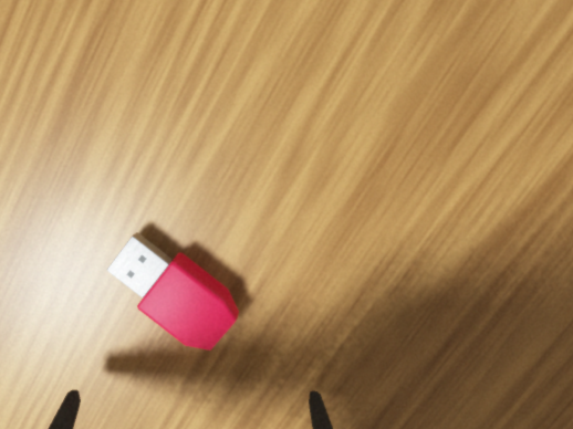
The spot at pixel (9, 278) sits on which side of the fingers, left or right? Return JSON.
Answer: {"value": "left"}
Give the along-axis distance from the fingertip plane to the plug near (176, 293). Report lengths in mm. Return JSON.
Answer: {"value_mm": 8}
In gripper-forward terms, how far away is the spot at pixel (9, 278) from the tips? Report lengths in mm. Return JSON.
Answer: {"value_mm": 21}
